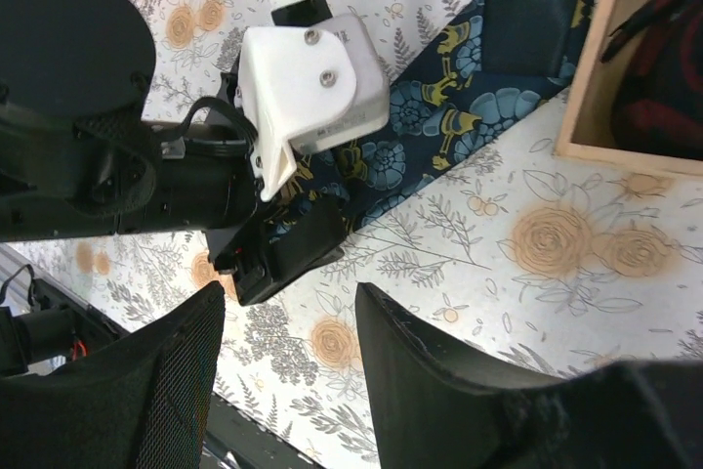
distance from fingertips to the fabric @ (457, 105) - 186 mm
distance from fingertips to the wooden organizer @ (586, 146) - 159 mm
